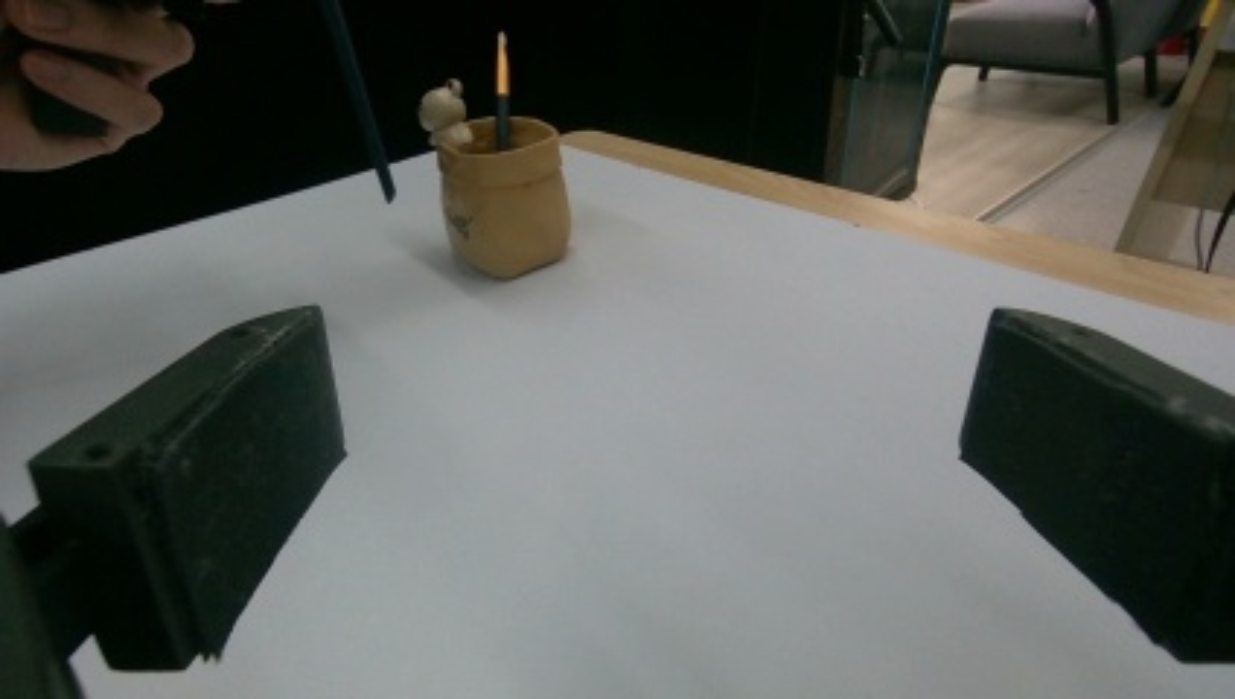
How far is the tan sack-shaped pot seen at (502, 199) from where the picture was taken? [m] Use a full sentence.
Along the camera's viewing axis, the tan sack-shaped pot seen at (502, 199) is 0.352 m out.

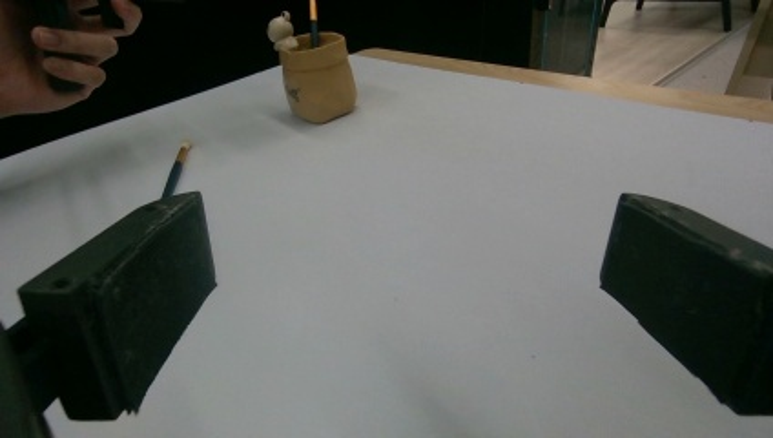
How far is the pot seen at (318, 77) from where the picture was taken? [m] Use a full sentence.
Along the camera's viewing axis, the pot seen at (318, 77) is 0.397 m out.

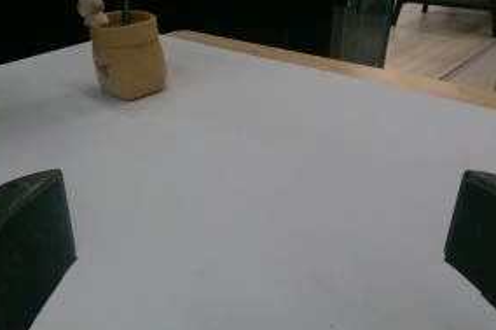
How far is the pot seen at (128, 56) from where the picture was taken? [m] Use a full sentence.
Along the camera's viewing axis, the pot seen at (128, 56) is 0.385 m out.

